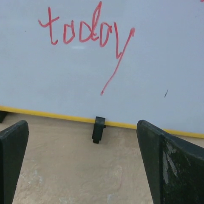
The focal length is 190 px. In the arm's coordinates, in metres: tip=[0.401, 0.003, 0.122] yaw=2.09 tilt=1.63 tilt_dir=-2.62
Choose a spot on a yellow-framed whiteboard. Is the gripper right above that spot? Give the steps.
Yellow-framed whiteboard: at (113, 63)
Going straight down, the gripper lands at: (82, 176)
Gap right in the image ≈ 0.040 m
Gap up in the image ≈ 0.110 m
Image right, in the arm's axes = (cos(yaw), sin(yaw)) = (cos(2.09), sin(2.09)) = (-0.496, 0.868)
Image up, in the arm's axes = (-sin(yaw), cos(yaw)) = (-0.868, -0.496)
Move = gap right * image right + gap up * image up = 0.040 * (-0.496, 0.868) + 0.110 * (-0.868, -0.496) = (-0.115, -0.020) m
New position = tip + move = (0.401, 0.003) + (-0.115, -0.020) = (0.286, -0.017) m
Distance to move = sqrt((-0.115)^2 + (-0.020)^2) = 0.117 m
Lined up (within 0.02 m)? 0.117 >= 0.02, so no
